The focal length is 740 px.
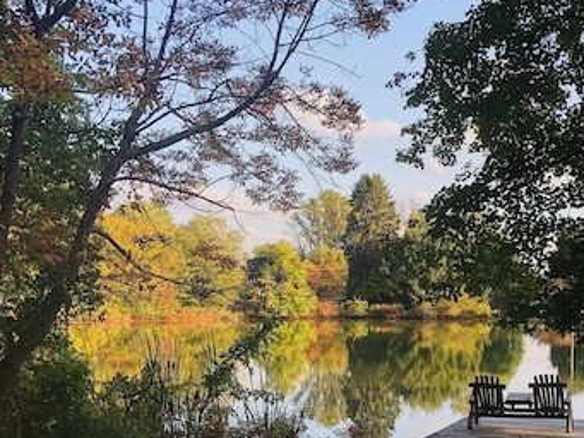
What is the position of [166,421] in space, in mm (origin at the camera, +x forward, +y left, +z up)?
(8940, 1501, -2454)

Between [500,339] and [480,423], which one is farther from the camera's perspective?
[500,339]

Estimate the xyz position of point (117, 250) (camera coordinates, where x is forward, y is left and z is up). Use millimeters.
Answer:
(8393, 1896, -366)

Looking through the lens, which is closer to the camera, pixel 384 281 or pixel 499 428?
pixel 384 281

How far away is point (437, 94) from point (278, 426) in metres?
4.48

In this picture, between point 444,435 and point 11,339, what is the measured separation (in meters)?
6.87

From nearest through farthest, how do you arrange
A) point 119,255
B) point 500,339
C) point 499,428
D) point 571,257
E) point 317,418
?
1. point 571,257
2. point 119,255
3. point 499,428
4. point 317,418
5. point 500,339

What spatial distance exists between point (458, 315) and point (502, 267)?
4051 cm

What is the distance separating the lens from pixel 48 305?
7.49 m

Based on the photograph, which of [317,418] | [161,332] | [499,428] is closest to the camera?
[499,428]

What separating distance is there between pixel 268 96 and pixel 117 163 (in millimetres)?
1917

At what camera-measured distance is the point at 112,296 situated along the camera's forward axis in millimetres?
8470

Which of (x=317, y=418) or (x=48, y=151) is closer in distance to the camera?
(x=48, y=151)

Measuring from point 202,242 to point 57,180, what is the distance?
1960 mm

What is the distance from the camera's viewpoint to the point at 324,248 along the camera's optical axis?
53.2m

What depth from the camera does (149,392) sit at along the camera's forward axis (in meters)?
8.71

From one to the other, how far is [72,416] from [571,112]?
19.3 feet

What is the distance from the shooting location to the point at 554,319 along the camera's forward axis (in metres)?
6.76

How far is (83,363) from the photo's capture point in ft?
25.3

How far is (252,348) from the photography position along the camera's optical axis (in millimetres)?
8566

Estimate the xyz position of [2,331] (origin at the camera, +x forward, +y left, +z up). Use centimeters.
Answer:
(736, 274, -109)

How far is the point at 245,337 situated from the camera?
8713 millimetres

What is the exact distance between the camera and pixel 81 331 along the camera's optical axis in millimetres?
13754
